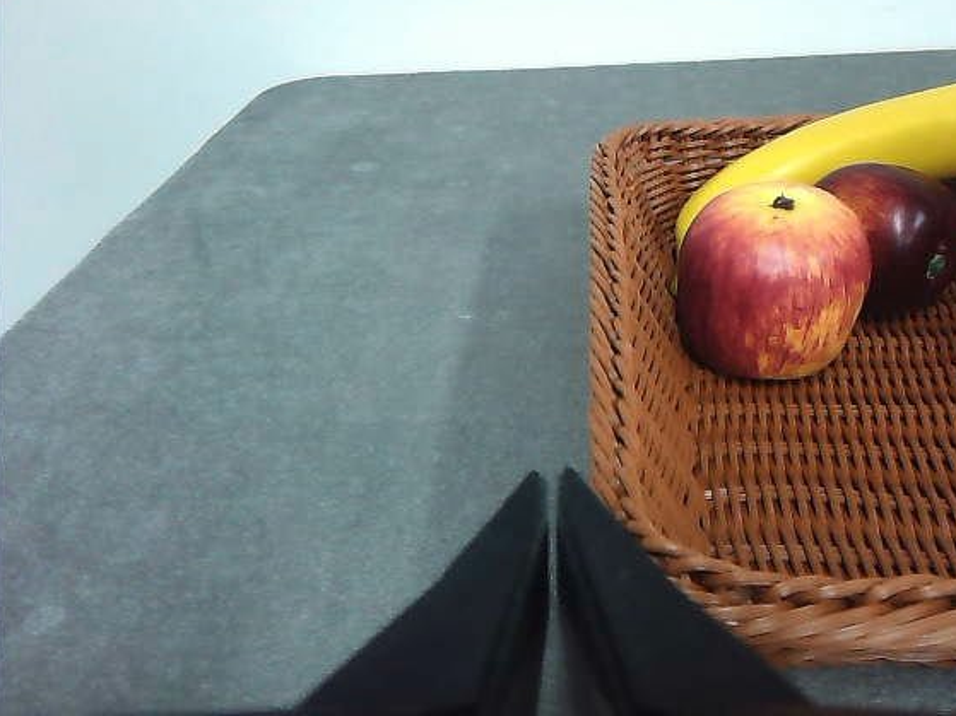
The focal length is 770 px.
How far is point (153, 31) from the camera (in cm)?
68.4
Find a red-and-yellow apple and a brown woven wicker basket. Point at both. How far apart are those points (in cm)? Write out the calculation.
Red-and-yellow apple: at (773, 264), depth ≈ 27.0 cm
Brown woven wicker basket: at (885, 506), depth ≈ 25.5 cm
Difference in the image plane ≈ 8.6 cm
Depth difference = 27.0 - 25.5 = 1.5 cm
Total distance = sqrt(difference in the image plane^2 + depth difference^2) = sqrt(8.6^2 + 1.5^2) = 8.7 cm
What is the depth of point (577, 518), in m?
0.103
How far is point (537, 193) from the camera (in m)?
0.481
